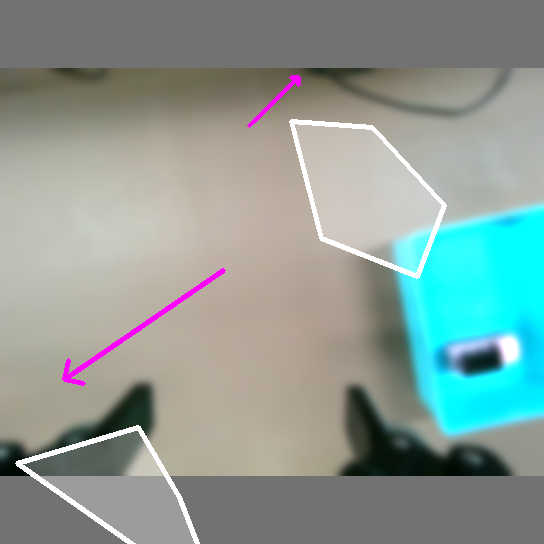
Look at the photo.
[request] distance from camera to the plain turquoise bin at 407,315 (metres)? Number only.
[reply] 0.591
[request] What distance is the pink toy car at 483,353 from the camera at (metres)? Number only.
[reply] 0.559
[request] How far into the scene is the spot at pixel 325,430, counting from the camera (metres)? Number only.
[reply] 0.618
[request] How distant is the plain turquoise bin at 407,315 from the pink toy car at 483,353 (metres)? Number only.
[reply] 0.137
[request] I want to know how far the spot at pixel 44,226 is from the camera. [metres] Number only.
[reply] 0.579
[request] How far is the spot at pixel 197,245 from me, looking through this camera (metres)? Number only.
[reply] 0.585
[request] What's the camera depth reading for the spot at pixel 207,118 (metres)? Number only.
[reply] 0.568
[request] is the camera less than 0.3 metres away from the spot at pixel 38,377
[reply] no
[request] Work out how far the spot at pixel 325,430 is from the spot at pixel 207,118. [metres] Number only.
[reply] 0.606
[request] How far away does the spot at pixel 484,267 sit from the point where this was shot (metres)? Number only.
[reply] 0.597
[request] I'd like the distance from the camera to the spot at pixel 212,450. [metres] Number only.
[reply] 0.618
